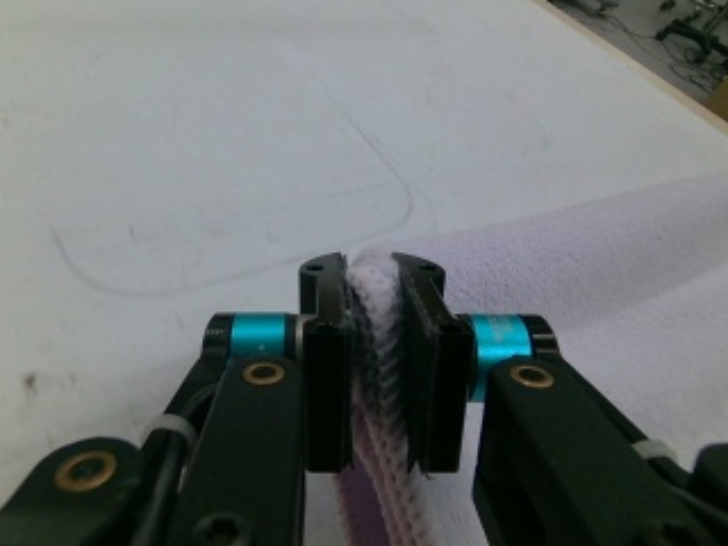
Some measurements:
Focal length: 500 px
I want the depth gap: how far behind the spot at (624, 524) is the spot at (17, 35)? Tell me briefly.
The extra depth of the spot at (17, 35) over the spot at (624, 524) is 160 millimeters.

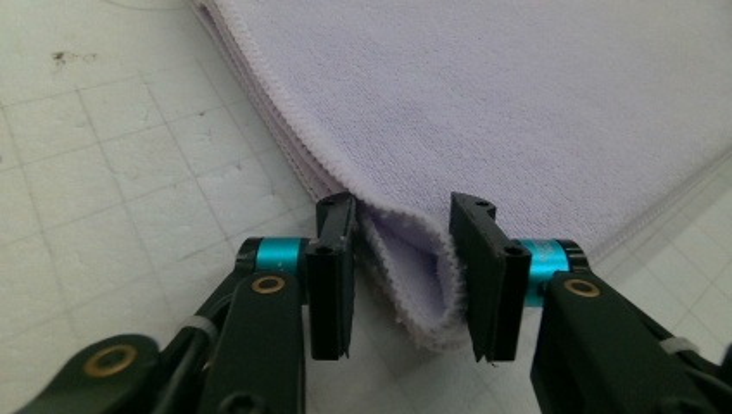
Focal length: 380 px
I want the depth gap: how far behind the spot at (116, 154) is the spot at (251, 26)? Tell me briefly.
The extra depth of the spot at (251, 26) over the spot at (116, 154) is 28 millimeters.

